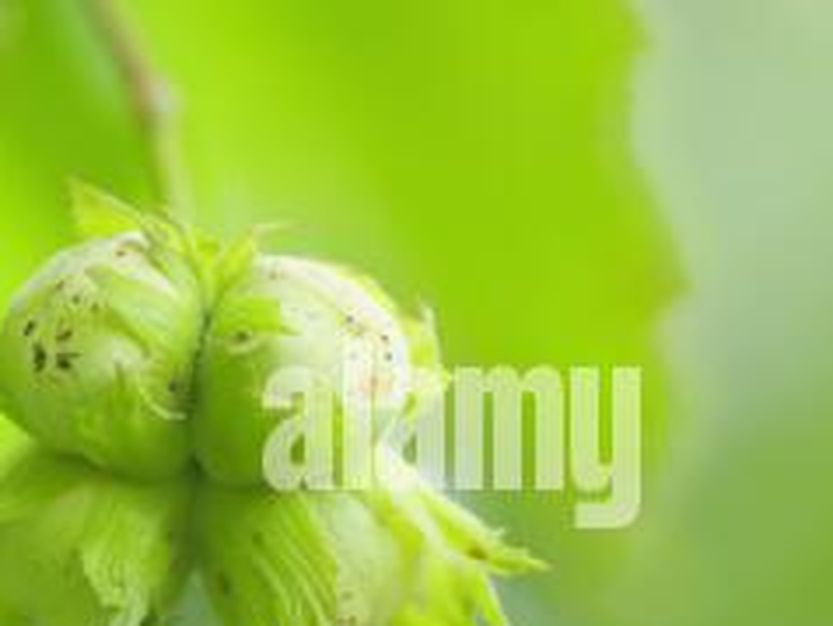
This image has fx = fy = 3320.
Range to the green hazelnut located at (x=348, y=582)? Report lengths in mm.
Answer:
256
Which has the larger depth value, pixel (x=467, y=316) or pixel (x=113, y=424)?
Answer:
pixel (x=467, y=316)
How far into the scene is pixel (x=323, y=29), counting from the camera? Report lengths in mm.
Answer:
311
Give me the depth of pixel (x=47, y=204). Report lengths in mm.
Answer:
304
